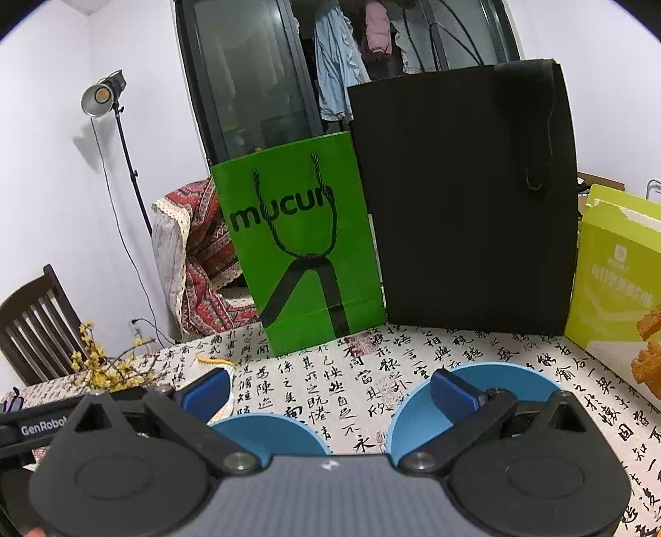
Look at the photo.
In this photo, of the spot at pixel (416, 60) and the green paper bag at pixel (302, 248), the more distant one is the spot at pixel (416, 60).
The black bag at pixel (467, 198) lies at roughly 31.5 cm from the camera.
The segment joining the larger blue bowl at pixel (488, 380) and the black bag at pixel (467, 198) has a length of 20.2 cm.
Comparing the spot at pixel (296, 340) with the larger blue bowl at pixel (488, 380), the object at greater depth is the spot at pixel (296, 340).
